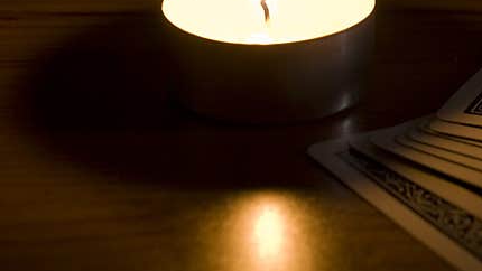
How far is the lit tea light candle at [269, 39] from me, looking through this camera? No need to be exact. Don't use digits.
thirteen inches
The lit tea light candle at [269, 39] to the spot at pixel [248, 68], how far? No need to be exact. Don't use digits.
one inch
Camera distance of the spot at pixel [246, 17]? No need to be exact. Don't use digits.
fourteen inches
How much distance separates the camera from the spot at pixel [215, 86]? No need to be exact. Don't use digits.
twelve inches
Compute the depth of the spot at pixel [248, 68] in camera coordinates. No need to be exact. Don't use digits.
twelve inches
